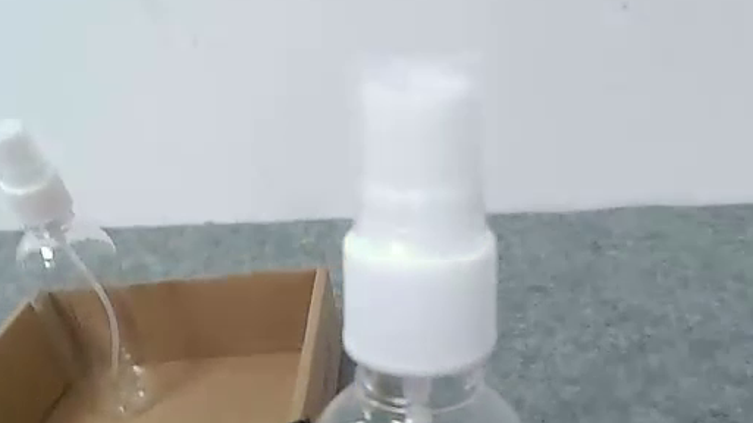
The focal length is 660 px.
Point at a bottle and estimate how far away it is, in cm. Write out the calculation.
Location: (63, 254)
Opposite edges: (12, 119), (130, 414)
Size in pixels = √((130 - 12)² + (414 - 119)²) = 318 px
Actual size ≈ 14.7 cm
Depth = focal length · actual size / size in pixels = 660 · 14.7 / 318 = 30.5 cm
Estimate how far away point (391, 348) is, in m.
0.094
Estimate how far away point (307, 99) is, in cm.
43.5
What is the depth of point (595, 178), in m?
0.441
